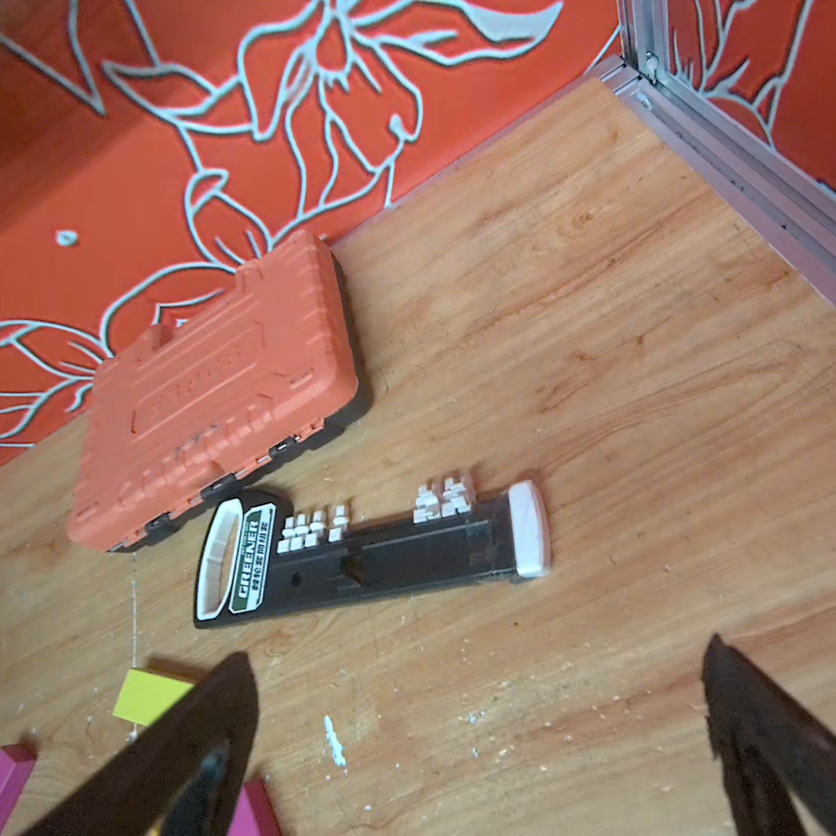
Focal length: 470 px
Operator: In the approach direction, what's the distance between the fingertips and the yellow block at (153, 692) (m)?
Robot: 0.149
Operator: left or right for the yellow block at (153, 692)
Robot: left
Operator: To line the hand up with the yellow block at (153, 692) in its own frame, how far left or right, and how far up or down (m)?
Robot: left 0.234 and down 0.228
